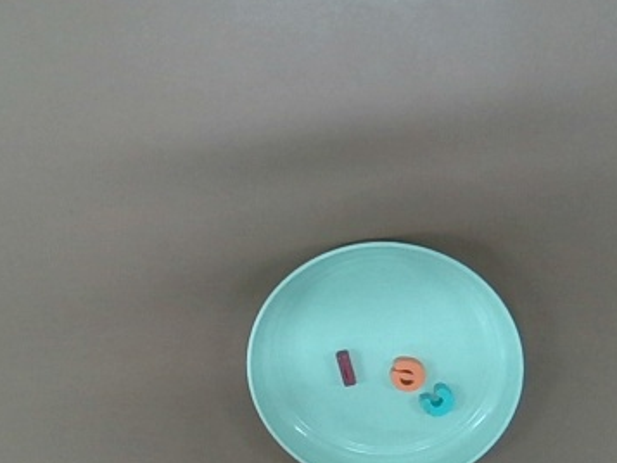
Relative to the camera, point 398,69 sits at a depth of 44.9 cm.
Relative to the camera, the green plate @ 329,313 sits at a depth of 49.6 cm.
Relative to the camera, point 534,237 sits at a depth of 47.2 cm.
